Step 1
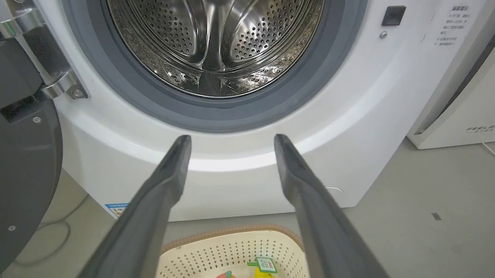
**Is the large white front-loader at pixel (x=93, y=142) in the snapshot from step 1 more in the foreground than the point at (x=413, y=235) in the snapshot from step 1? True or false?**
True.

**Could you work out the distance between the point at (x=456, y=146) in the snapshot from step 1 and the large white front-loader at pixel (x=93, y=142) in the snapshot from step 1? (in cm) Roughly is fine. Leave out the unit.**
104

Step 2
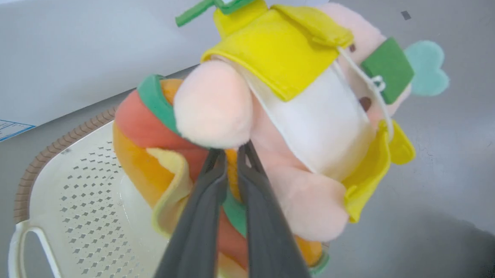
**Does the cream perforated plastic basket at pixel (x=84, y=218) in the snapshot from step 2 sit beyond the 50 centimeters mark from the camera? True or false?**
False.

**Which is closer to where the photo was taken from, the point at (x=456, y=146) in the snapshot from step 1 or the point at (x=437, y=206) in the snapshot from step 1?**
point at (x=437, y=206) in the snapshot from step 1

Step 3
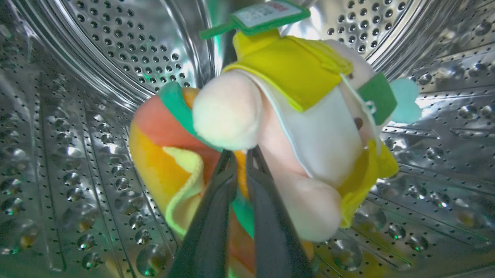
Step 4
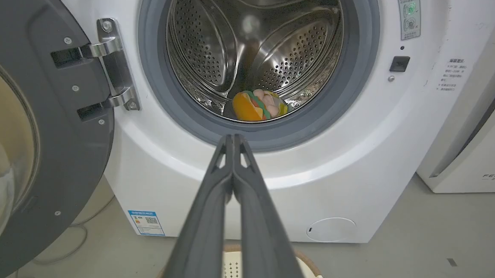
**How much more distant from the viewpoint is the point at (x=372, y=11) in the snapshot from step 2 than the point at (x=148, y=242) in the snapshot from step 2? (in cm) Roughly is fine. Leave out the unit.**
10

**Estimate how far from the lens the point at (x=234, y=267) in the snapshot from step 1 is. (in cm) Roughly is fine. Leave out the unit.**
47

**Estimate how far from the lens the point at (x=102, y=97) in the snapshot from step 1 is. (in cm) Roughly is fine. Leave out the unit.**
29

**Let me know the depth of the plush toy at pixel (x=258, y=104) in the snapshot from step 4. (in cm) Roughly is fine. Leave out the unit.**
58

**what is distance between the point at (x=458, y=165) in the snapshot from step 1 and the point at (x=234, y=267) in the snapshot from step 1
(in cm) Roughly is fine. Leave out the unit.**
76

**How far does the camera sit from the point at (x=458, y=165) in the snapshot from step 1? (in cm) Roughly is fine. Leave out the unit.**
67

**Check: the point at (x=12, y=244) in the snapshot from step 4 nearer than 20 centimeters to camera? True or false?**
False.

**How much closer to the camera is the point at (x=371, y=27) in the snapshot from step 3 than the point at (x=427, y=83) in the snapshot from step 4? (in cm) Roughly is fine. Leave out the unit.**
4

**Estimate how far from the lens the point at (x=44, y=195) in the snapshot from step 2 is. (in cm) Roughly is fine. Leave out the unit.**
21

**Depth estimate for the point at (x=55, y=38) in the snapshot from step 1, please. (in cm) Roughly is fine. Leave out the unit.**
22

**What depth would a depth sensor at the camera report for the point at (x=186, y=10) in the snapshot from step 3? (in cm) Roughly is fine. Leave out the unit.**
26

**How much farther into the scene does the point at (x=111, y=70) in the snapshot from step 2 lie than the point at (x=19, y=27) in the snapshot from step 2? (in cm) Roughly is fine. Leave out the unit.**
12

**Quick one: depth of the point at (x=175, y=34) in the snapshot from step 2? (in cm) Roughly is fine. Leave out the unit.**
26

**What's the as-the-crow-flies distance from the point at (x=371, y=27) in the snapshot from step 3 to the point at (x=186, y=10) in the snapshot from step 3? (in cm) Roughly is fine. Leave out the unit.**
26

